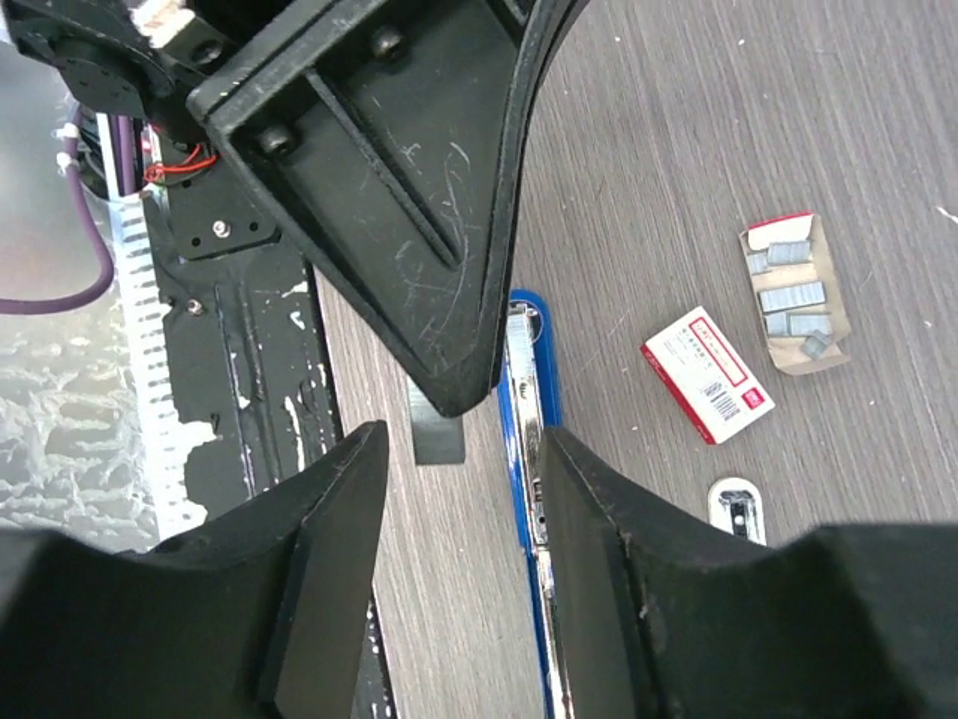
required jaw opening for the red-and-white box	4 cm.
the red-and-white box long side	7 cm.
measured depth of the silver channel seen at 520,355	32 cm.
